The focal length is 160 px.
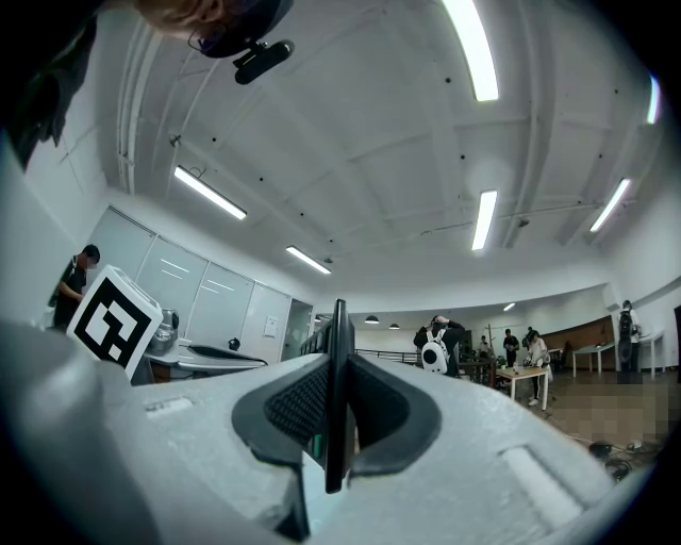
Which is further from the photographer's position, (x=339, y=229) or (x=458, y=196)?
(x=339, y=229)

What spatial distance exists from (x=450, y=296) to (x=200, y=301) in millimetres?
4830

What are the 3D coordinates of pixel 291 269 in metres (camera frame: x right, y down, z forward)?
(-1.355, -0.097, 4.040)

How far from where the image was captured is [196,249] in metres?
2.220

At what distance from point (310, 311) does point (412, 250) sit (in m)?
3.217

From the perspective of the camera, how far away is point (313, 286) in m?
4.626

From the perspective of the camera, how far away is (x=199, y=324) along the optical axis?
210.8 centimetres

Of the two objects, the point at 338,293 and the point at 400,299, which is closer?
the point at 400,299

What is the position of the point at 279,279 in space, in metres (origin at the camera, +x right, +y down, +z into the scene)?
(-1.540, 0.142, 3.700)

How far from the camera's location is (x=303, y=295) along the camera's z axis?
426.4 cm

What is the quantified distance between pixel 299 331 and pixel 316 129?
443.7 cm

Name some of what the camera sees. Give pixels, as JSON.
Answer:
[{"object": "calculator", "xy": [336, 394]}]

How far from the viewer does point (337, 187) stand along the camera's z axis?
2.450 meters

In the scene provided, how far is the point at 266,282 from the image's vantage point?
11.113ft

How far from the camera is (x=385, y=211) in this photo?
2766 mm

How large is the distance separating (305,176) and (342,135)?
0.866 metres

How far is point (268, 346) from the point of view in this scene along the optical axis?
3174 mm

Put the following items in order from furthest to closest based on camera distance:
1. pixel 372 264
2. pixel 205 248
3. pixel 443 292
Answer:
1. pixel 372 264
2. pixel 443 292
3. pixel 205 248
